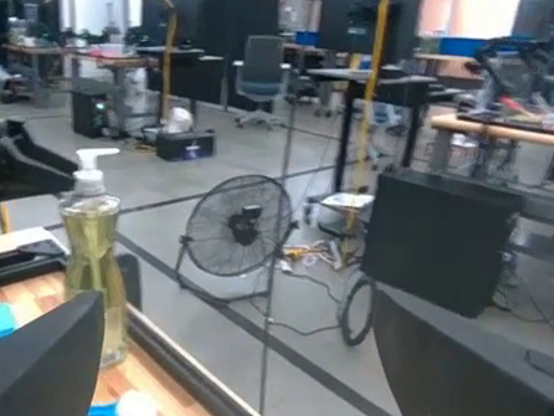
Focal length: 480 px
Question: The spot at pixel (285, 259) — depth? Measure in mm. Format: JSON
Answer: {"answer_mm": 2719}

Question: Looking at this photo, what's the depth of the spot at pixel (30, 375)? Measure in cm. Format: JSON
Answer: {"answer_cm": 6.2}

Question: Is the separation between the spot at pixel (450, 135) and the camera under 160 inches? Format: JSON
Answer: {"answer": true}

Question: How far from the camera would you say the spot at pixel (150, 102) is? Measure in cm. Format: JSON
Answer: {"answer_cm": 530.7}

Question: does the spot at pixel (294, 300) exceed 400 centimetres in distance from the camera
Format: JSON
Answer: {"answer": false}

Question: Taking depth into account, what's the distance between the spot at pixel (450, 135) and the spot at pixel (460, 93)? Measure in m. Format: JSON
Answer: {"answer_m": 0.612}

